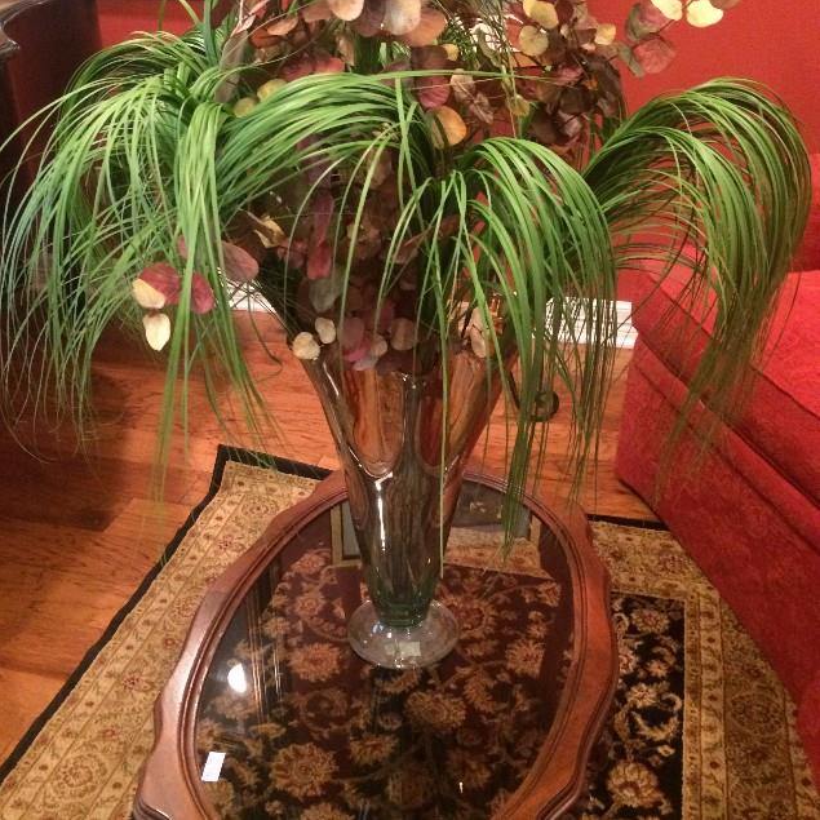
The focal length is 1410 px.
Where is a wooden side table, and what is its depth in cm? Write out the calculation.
Pixel: (377, 721)
Edges: (156, 725), (614, 635)
Apparent size = √((614 − 156)² + (725 − 635)²) = 467 px
Real size ≈ 57.0 cm
Distance from the camera = focal length × real size ÷ apparent size = 1410 × 57.0 ÷ 467 = 172.1 cm
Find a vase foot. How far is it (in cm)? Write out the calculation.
Pixel: (403, 638)
Edges: (349, 638), (457, 637)
Apparent size = √((457 − 349)² + (638 − 637)²) = 108 px
Real size ≈ 13.8 cm
Distance from the camera = focal length × real size ÷ apparent size = 1410 × 13.8 ÷ 108 = 180.2 cm
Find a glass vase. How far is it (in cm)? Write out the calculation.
Pixel: (404, 491)
Edges: (402, 666), (404, 375)
Apparent size = √((404 − 402)² + (666 − 375)²) = 291 px
Real size ≈ 33.9 cm
Distance from the camera = focal length × real size ÷ apparent size = 1410 × 33.9 ÷ 291 = 164.3 cm
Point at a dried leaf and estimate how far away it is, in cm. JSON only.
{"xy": [402, 8], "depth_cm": 128.5}
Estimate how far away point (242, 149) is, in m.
1.279
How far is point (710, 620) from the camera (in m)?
2.358
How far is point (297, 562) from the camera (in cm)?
191.7
